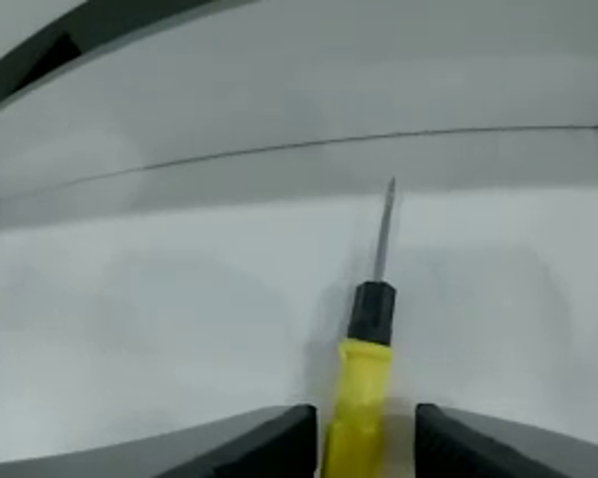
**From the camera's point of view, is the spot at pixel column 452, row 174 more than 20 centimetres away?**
no

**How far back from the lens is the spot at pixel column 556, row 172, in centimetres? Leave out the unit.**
12.7

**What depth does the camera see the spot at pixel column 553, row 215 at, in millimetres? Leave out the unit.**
120

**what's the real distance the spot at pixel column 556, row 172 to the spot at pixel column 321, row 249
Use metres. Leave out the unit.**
0.116

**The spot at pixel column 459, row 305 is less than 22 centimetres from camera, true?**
yes

